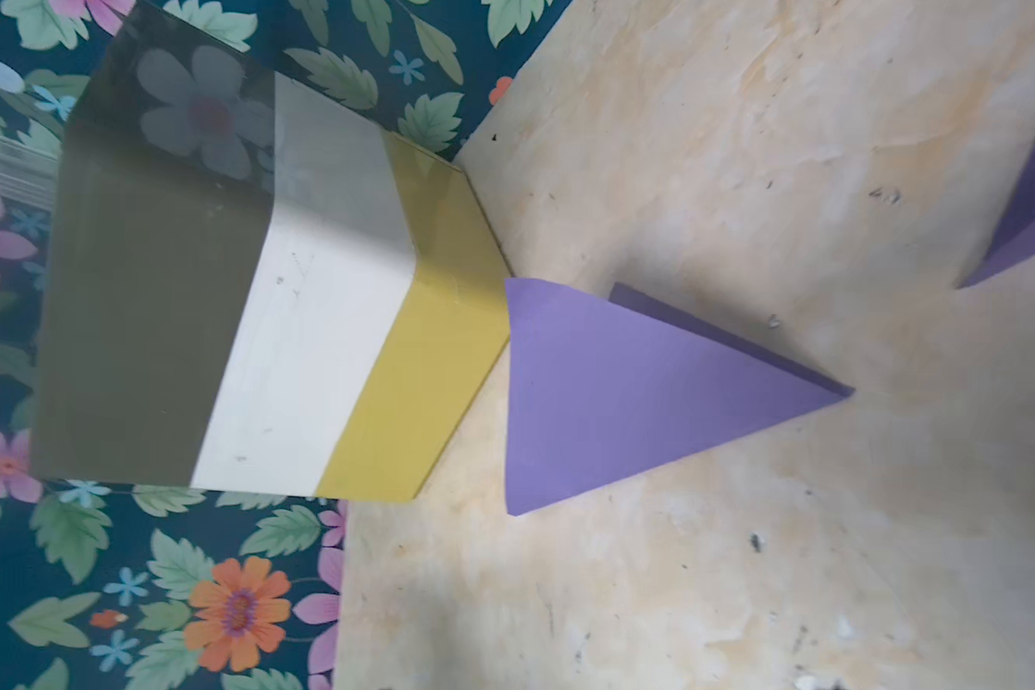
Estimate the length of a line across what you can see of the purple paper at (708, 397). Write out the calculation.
Physical size: about 13.1 cm
Endpoints: (509, 396), (842, 399)
Size in the image = sqrt((842 - 509)^2 + (399 - 396)^2) = 333 px
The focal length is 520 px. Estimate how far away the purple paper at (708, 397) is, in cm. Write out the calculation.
Distance = focal length * physical size / size in the image = 520 * 13.1 / 333 = 20.5 cm
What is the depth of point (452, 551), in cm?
37.0
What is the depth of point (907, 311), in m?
0.171
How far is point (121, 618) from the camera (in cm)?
49.0
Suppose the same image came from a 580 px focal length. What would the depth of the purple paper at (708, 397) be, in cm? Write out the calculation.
Distance = focal length * physical size / size in the image = 580 * 13.1 / 333 = 22.8 cm
